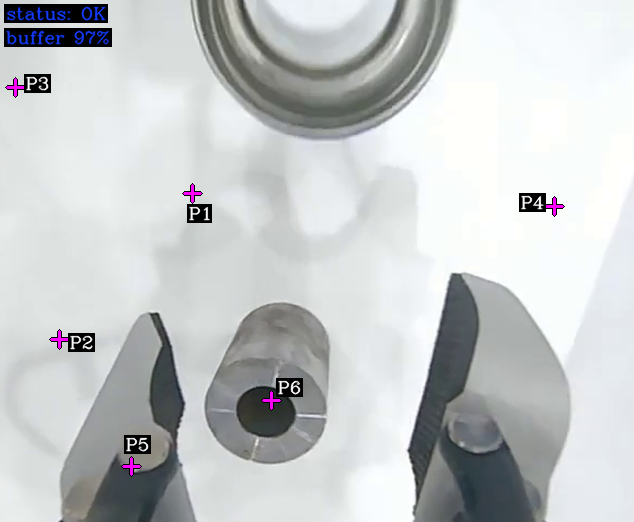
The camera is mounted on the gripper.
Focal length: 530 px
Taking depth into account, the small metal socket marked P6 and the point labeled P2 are 4.1 inches apart.
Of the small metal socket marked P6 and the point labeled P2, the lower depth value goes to the small metal socket marked P6.
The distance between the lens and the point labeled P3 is 7.3 inches.
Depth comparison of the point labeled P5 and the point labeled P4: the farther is the point labeled P4.
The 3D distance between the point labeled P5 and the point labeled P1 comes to 5.0 inches.
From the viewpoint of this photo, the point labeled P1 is 7.6 inches away.
